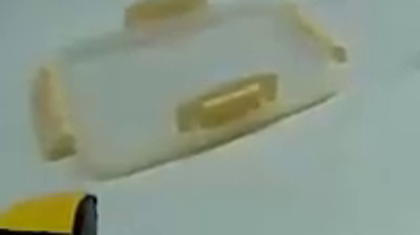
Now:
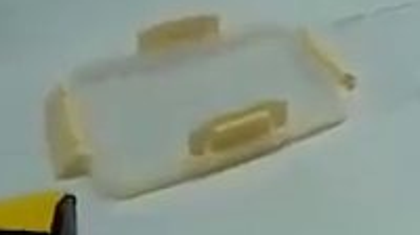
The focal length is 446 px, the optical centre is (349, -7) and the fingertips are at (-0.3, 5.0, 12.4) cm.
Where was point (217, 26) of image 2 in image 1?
[204, 1]
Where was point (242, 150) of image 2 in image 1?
[233, 125]
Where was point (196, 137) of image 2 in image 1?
[184, 113]
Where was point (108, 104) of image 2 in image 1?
[95, 82]
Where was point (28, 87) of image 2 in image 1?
[13, 67]
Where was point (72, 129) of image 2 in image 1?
[58, 108]
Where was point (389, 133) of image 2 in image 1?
[381, 106]
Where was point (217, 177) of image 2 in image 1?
[208, 154]
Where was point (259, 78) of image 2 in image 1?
[247, 52]
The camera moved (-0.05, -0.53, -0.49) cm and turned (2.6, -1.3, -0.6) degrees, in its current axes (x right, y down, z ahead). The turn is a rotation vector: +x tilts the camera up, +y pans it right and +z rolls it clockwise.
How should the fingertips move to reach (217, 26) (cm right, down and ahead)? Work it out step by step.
In image 1: (204, 1)
Lens distortion: small
Corrected for the turn = (204, 1) rotated by (-2.6, 1.3, 0.6) degrees = (215, 20)
Parallax in y = 20 - 26 = -6 px, too small to triangulate
Estimated depth ≈ 31.0 cm
Right of the camera ≈ -9.5 cm
Down from the camera ≈ 2.4 cm
Offset = (right, down, depth) - fingertips = (-9.5, 2.4, 31.0) - (-0.3, 5.0, 12.4) = (-9.2, -2.6, 18.6) cm
Between the fingers? no
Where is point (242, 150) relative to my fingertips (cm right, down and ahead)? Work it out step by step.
In image 1: (233, 125)
Lens distortion: too large to triangulate
Estimated depth ≈ 23.7 cm
Right of the camera ≈ -6.1 cm
Down from the camera ≈ 8.9 cm
Offset = (right, down, depth) - fingertips = (-6.1, 8.9, 23.7) - (-0.3, 5.0, 12.4) = (-5.8, 3.9, 11.3) cm
Between the fingers? no
